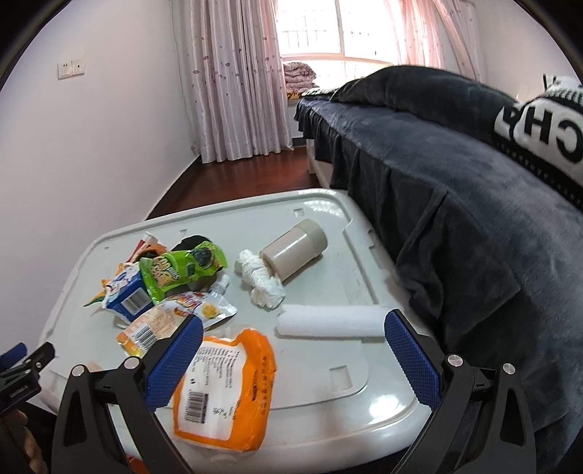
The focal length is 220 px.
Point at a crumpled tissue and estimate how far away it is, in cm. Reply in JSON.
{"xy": [262, 281], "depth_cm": 25.0}
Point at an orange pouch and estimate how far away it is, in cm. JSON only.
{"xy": [222, 390], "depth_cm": 15.1}
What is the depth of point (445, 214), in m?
0.172
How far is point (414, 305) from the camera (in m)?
0.212
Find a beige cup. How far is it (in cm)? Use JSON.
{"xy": [295, 252], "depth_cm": 27.0}
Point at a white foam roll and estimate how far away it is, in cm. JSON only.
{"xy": [332, 321], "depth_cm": 21.4}
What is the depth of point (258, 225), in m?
0.384
